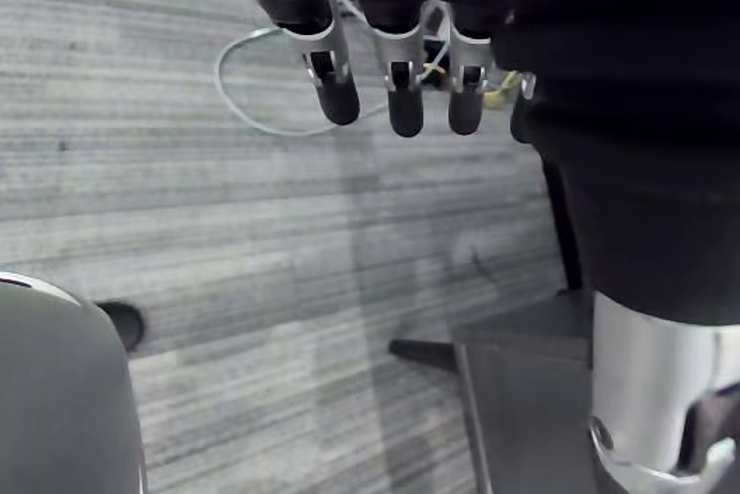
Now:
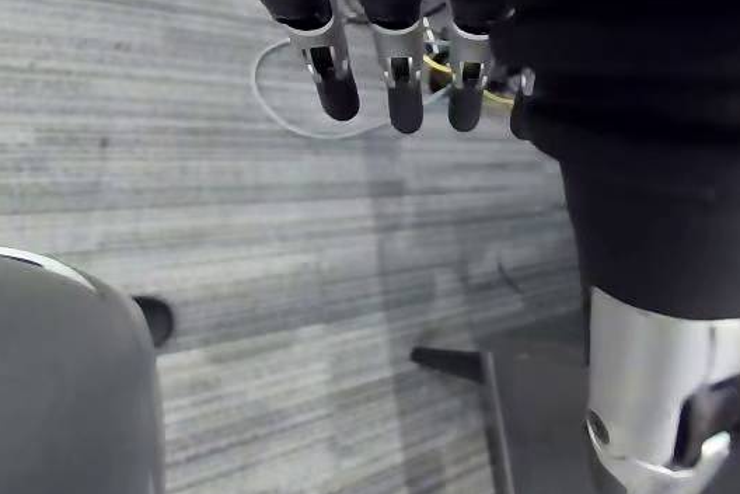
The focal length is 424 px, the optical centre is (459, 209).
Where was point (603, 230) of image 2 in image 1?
on the gripper
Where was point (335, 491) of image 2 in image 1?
[318, 484]
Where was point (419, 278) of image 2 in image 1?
[394, 272]
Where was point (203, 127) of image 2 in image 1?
[167, 127]
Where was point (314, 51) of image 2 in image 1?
on the gripper
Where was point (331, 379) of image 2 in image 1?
[309, 375]
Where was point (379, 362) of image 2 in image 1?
[356, 356]
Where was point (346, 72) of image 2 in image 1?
on the gripper
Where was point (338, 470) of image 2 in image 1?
[319, 463]
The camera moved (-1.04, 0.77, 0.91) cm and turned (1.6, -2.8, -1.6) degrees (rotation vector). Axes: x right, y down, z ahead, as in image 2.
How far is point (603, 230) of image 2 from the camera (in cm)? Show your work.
In image 1: it moves with the camera, so can't triangulate
Depth ≈ 5.4 cm
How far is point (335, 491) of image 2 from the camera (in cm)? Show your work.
In image 1: (318, 484)
Lens distortion: small
With the camera's turn undone = (318, 484) rotated by (-1.6, 2.8, 1.6) degrees = (331, 493)
Shift in x = 331 − 335 = -4 px, too small to triangulate
Depth ≈ 57.0 cm
